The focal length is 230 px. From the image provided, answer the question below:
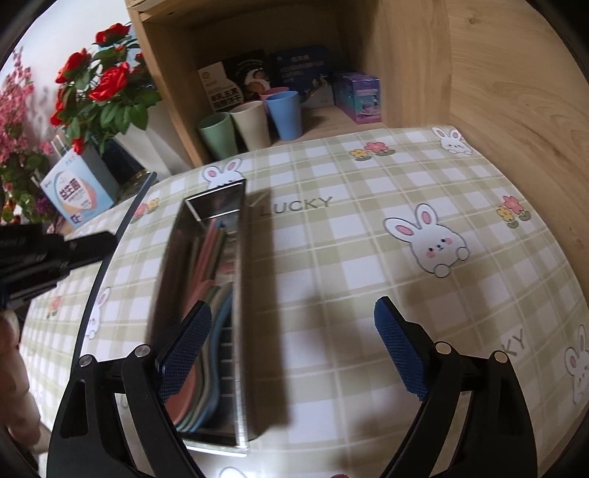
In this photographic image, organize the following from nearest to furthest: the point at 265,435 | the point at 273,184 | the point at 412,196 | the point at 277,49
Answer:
the point at 265,435 → the point at 412,196 → the point at 273,184 → the point at 277,49

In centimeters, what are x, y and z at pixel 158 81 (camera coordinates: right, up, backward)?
(-22.1, 27.2, -26.0)

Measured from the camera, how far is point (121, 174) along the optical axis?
571mm

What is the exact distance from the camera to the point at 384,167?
1.000 feet

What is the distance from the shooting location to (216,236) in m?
0.268

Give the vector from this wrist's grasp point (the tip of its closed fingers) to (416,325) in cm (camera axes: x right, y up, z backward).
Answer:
(5.2, 0.2, 4.8)

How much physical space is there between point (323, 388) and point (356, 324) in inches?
2.32

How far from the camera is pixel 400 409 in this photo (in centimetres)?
12.1

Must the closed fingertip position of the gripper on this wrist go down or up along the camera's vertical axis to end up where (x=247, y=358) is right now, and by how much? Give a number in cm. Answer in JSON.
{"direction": "down", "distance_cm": 5.1}

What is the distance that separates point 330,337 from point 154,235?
301 mm

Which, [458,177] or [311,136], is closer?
[458,177]

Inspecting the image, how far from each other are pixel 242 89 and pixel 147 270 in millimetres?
476

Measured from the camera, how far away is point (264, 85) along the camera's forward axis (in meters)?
0.468

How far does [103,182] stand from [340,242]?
2.223 ft

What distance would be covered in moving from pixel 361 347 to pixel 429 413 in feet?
0.421

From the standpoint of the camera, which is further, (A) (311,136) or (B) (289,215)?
(A) (311,136)

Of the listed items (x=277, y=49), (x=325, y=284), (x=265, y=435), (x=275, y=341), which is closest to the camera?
(x=265, y=435)

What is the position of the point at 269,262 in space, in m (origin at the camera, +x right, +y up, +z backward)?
(-0.022, -0.019, -0.237)

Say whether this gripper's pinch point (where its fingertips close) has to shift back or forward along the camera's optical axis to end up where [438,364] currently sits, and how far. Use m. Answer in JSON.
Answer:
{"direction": "back", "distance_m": 0.069}

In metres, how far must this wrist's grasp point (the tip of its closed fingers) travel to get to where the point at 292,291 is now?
0.080

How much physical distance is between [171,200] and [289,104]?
299 millimetres

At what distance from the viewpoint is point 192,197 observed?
28.4 cm

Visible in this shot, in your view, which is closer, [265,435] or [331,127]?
[265,435]

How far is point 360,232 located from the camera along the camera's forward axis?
0.237 m

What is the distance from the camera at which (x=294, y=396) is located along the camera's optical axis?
147 mm

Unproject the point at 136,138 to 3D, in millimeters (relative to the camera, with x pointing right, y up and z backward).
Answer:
(-302, 207, -334)

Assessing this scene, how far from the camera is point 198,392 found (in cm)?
13.6
